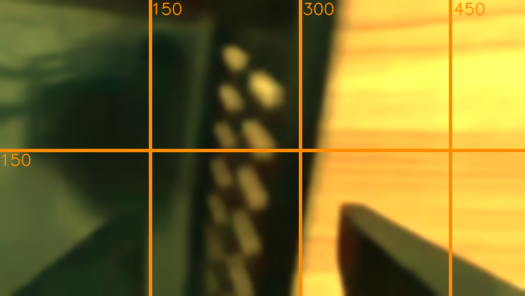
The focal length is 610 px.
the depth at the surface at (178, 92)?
About 5.2in

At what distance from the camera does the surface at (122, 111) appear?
About 5.2in

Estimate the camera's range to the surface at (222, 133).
About 4.8in

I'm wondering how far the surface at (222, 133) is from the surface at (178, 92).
About 0.7in

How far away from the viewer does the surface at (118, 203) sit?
About 5.4in

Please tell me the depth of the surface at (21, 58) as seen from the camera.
About 5.0in

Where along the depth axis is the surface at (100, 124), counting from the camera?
About 5.2in

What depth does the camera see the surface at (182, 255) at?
About 5.6in

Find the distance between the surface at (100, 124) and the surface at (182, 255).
About 1.4in

